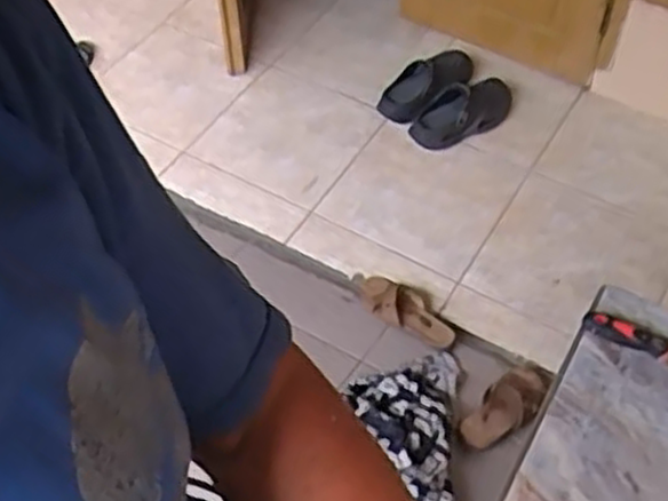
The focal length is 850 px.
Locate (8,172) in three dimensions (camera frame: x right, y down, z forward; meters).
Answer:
(-0.092, -0.022, 0.237)

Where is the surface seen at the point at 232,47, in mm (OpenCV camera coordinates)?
(-270, -543, 2240)

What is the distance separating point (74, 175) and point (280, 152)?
185.1 centimetres

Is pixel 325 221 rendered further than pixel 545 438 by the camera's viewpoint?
Yes

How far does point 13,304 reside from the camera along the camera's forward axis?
0.724 feet

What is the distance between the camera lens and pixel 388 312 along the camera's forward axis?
1807 millimetres

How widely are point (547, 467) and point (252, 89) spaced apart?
4.939ft

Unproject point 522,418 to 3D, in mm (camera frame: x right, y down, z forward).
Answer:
(359, 319, 1660)

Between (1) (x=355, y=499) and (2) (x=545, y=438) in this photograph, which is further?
(2) (x=545, y=438)

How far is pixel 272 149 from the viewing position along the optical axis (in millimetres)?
2113

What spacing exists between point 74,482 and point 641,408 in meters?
0.95

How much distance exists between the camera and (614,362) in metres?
1.10

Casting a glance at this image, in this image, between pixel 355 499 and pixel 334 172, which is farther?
pixel 334 172

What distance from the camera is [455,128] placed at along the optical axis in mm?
2167

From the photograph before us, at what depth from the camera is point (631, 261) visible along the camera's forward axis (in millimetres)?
1931

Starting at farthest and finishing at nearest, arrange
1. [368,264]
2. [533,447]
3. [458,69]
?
[458,69], [368,264], [533,447]

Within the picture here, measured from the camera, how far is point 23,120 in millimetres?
248

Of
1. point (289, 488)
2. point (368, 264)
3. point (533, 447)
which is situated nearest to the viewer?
point (289, 488)

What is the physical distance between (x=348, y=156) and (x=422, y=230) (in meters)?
0.26

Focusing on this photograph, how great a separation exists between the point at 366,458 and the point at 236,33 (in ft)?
6.32

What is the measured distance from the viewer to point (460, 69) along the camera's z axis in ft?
7.07

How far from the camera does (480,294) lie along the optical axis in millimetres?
1900

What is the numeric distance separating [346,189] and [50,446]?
1.94 meters
